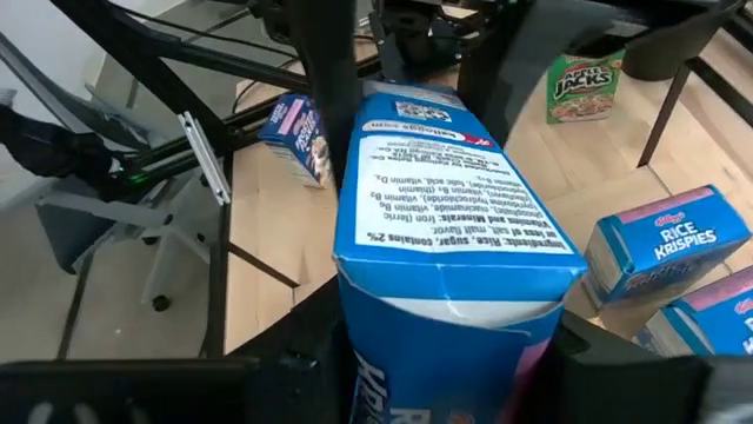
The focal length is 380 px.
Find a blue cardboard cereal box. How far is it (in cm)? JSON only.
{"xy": [453, 200], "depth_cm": 7.3}
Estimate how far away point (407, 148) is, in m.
0.091
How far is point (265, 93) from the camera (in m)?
0.720
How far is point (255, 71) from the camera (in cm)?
56.1
